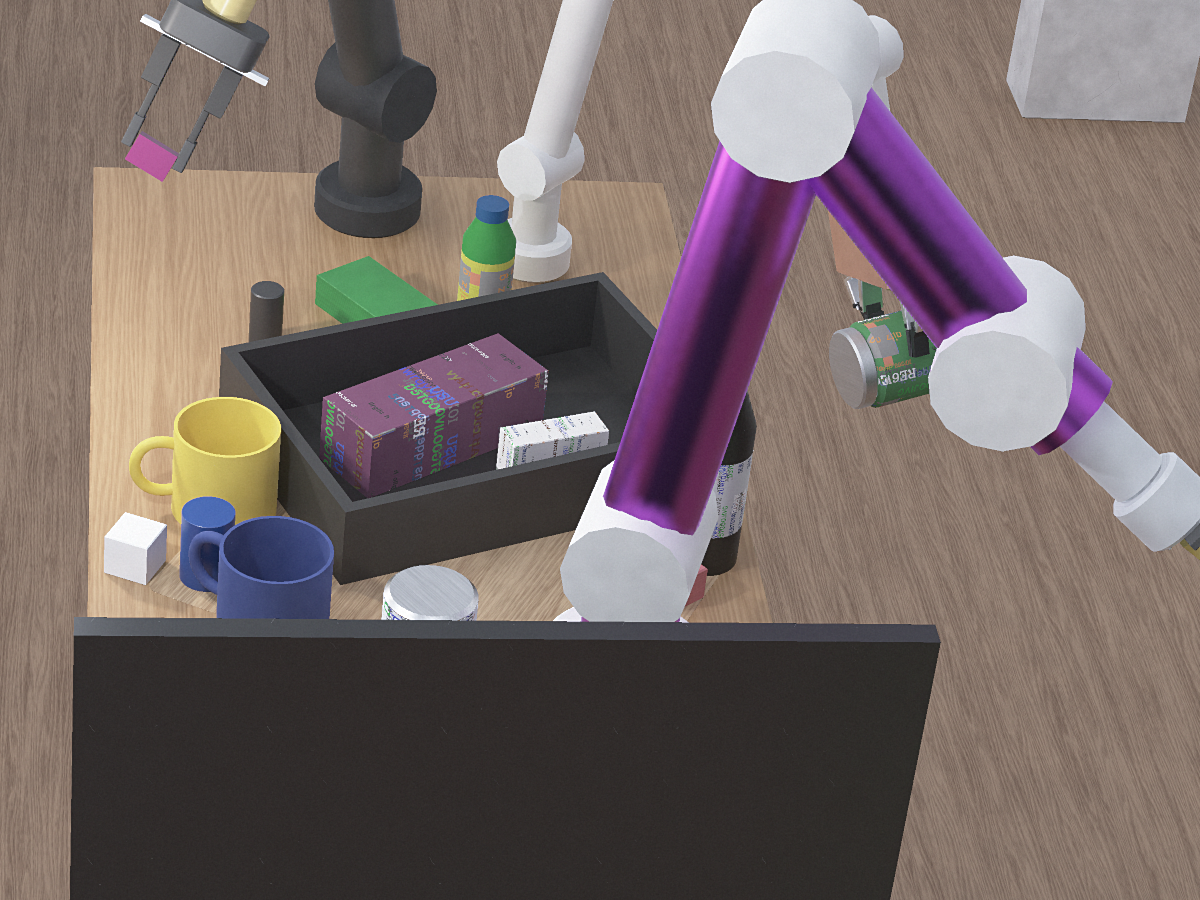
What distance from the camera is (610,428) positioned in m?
3.074

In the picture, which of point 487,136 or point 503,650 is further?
point 487,136

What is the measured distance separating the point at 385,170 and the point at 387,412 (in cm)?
42.0

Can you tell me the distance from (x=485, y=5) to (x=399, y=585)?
126.68 inches

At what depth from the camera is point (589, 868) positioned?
7.992 feet

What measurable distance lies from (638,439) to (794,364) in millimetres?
2355

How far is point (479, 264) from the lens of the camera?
3148mm

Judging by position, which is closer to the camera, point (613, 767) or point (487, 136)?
point (613, 767)

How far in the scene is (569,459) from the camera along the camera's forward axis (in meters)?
2.901

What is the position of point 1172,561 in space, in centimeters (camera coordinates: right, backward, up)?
(77.5, -464.3, -15.1)

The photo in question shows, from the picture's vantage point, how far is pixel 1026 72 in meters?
5.610

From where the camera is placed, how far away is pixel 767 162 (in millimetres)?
2429

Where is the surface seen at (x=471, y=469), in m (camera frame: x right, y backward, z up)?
(-0.112, -3.000, -0.017)

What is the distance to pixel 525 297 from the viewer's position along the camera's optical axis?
10.205 ft

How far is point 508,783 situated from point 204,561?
0.517 metres

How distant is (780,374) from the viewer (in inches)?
194.04

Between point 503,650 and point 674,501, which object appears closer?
point 503,650
